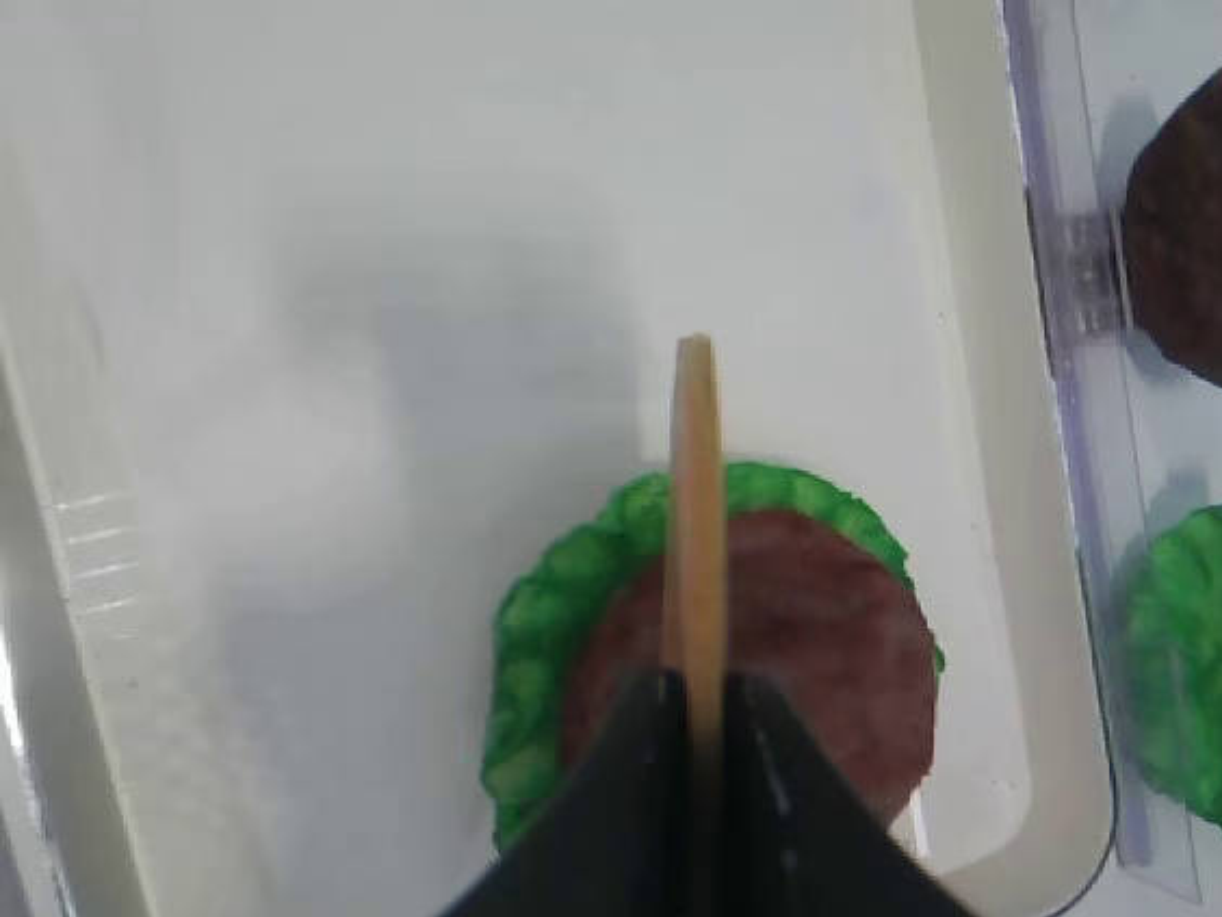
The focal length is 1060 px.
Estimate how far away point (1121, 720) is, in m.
0.322
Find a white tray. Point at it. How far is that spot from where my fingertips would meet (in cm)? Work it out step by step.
Where the fingertips would meet: at (704, 717), depth ≈ 12.1 cm
White tray: at (358, 269), depth ≈ 24.2 cm
Ahead = object depth − fingertip depth = 24.2 − 12.1 = 12.1 cm
Right of the fingertips ≈ -7.7 cm
Down from the fingertips ≈ -7.4 cm
Total distance = √(ahead² + right² + down²) = √(12.1² + (-7.7)² + (-7.4)²) = 16.1 cm
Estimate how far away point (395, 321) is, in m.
0.245
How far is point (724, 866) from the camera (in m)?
0.102
